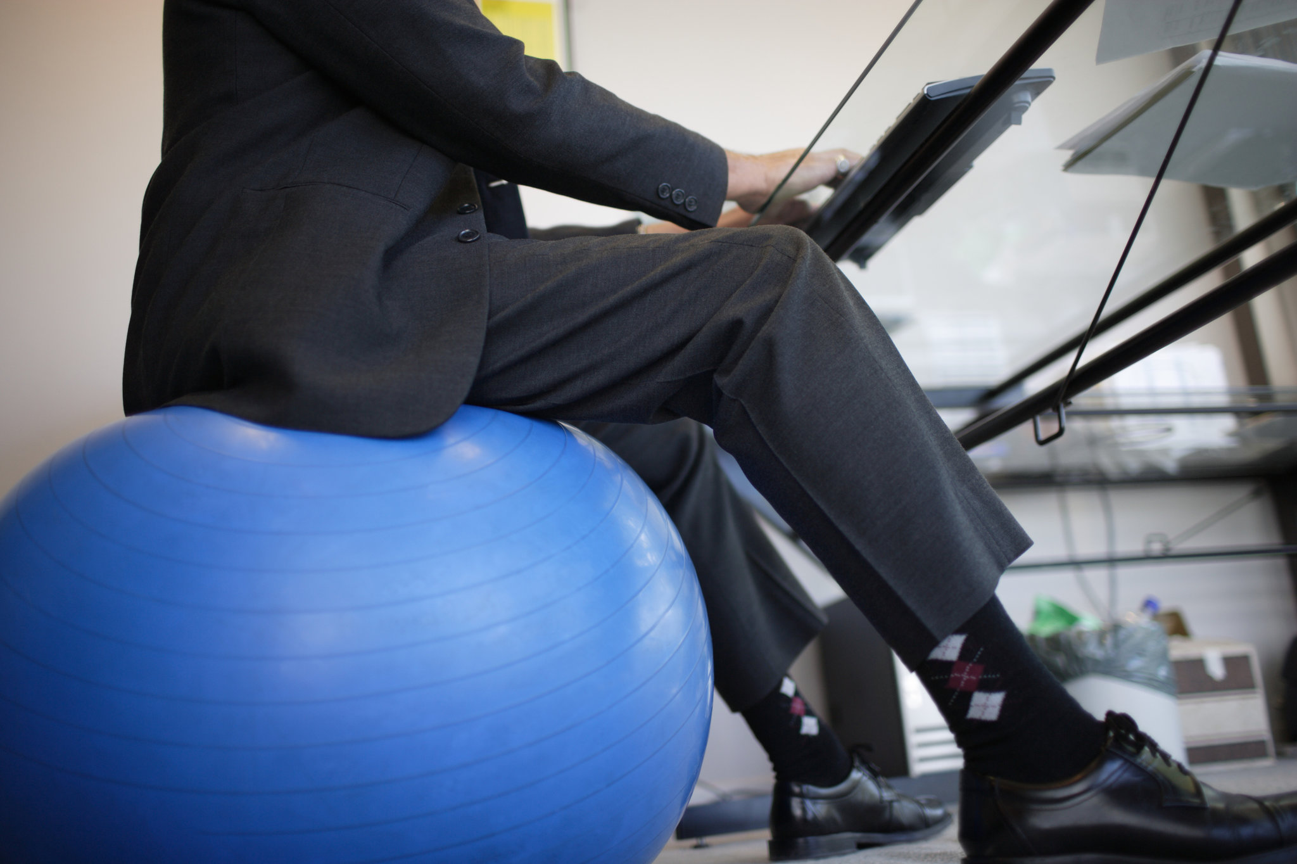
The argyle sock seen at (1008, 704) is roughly 0.099 meters across.
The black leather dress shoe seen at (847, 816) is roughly 0.111 meters across.
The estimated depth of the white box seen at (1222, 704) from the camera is 2.002 meters.
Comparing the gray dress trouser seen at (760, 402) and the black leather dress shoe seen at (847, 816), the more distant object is the black leather dress shoe.
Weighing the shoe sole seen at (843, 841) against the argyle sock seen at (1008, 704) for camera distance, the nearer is the argyle sock.
